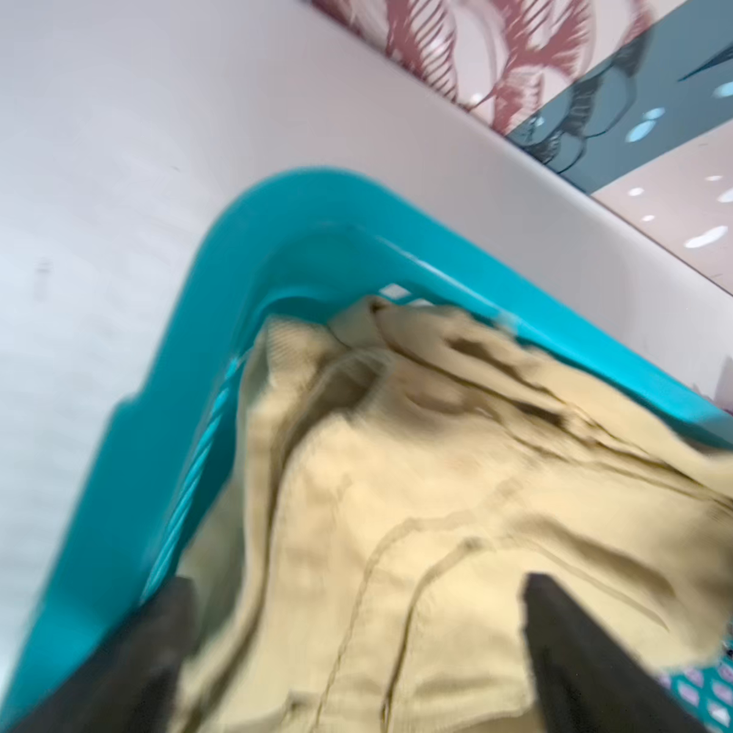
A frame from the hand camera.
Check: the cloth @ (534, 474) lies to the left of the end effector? no
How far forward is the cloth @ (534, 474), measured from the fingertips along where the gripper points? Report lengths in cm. 5.8
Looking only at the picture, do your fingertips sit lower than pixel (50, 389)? yes
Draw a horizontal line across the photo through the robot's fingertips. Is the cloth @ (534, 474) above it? yes
